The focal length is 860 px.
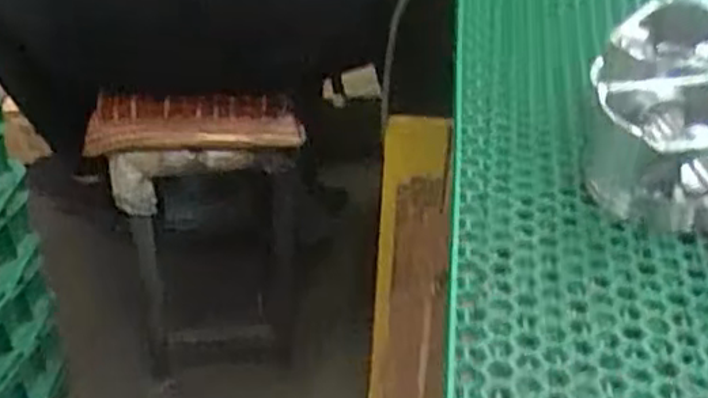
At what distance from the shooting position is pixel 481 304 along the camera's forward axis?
0.345m

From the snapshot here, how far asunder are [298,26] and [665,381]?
1.319 m

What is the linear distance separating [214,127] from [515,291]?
699mm

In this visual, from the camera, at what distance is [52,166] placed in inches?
57.11

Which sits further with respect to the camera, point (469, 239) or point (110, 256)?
point (110, 256)

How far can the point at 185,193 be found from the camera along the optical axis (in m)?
1.430

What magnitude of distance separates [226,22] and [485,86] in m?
0.989

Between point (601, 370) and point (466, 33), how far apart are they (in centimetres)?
30.6

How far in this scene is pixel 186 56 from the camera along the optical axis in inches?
57.83

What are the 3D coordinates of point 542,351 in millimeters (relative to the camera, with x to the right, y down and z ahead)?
(73, 59, 325)

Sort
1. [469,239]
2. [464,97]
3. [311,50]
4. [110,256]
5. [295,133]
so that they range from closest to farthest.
[469,239] < [464,97] < [295,133] < [110,256] < [311,50]

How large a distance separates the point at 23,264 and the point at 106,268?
1.748 ft

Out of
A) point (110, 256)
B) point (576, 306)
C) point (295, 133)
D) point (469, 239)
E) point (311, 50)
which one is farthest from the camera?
point (311, 50)

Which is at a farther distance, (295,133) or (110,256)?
(110,256)

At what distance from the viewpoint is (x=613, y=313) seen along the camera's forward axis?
0.345m

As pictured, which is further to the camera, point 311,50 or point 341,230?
point 311,50

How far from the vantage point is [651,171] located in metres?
0.387

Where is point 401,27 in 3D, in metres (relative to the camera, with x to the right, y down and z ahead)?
(0.044, -0.157, 0.808)

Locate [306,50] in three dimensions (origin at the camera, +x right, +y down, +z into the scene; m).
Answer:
(-0.089, -0.277, 1.643)

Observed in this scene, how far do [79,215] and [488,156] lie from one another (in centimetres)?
113.6

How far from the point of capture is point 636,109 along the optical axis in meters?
0.425

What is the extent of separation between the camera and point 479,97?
50.2 centimetres

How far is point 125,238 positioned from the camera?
1476 millimetres
